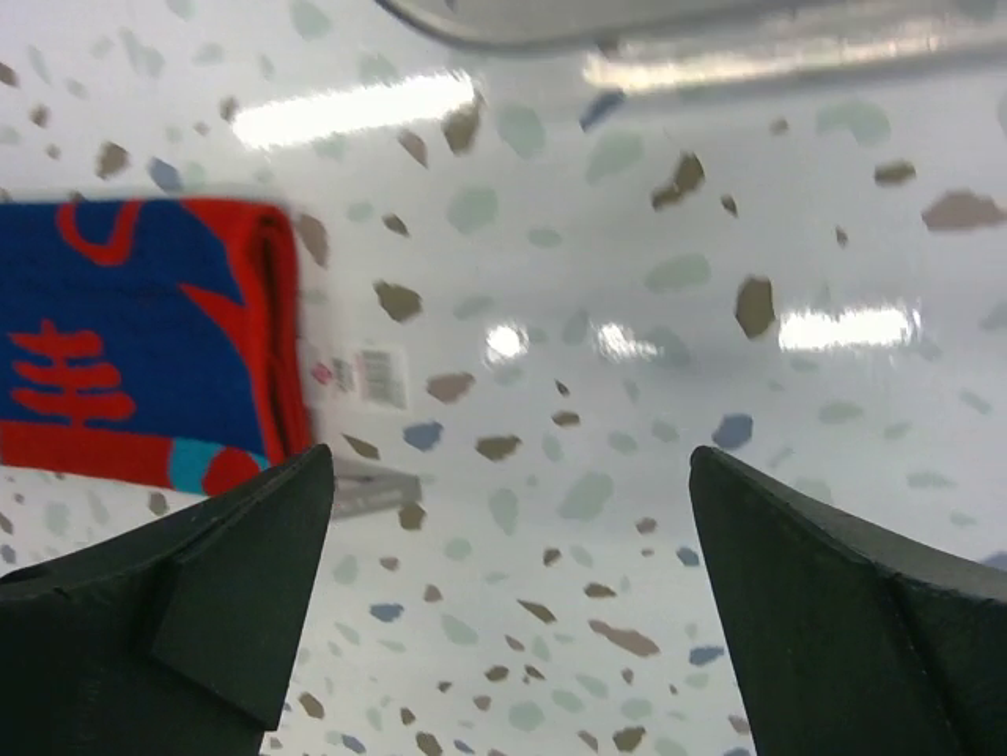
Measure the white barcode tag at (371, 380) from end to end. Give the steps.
Physical size ≈ 2.7 cm
Endpoints: (371, 345), (371, 408)
Apparent size = 408 - 345 = 63 px
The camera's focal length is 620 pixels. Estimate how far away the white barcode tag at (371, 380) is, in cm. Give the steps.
Depth = focal length * physical size / apparent size = 620 * 2.7 / 63 = 26.6 cm
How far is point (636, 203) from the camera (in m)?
0.201
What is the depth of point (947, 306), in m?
0.187
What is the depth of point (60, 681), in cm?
6.1
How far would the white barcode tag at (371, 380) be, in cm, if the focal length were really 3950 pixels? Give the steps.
Depth = focal length * physical size / apparent size = 3950 * 2.7 / 63 = 169.3 cm
